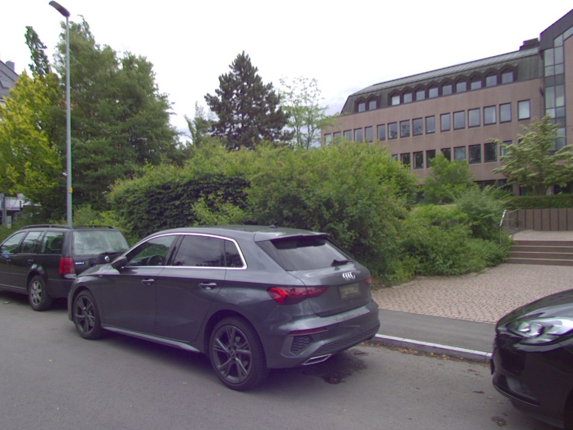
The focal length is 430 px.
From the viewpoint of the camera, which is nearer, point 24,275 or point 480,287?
point 24,275

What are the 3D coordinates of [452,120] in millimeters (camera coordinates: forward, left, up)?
(47882, -17185, 9624)

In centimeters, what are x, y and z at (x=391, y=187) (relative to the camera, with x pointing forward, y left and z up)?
(887, -204, 53)

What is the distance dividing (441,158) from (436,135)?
580cm

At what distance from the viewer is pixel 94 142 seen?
17.8 metres

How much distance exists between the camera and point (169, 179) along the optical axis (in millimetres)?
11219

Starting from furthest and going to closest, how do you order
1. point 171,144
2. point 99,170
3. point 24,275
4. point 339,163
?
point 171,144, point 99,170, point 339,163, point 24,275

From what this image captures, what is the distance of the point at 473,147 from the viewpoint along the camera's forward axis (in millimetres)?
49985

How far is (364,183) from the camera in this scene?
8927 mm

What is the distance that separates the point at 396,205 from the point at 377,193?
1479mm

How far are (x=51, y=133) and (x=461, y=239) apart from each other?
67.9 feet

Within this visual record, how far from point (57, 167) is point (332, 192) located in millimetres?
15686

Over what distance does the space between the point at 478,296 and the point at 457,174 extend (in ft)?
125

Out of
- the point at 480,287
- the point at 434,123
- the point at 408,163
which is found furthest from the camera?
the point at 434,123

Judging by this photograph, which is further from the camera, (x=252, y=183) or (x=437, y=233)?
(x=437, y=233)

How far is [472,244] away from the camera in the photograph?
35.3 ft

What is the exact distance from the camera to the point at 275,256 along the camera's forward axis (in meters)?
3.85

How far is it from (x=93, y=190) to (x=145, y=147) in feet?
11.5

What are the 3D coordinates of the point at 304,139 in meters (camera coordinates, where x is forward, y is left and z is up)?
(42.43, -1.68, 7.05)

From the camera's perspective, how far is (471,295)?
7677 millimetres

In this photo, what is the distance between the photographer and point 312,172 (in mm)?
8555

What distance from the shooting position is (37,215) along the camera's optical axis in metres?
22.3

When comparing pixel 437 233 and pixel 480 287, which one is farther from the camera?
pixel 437 233
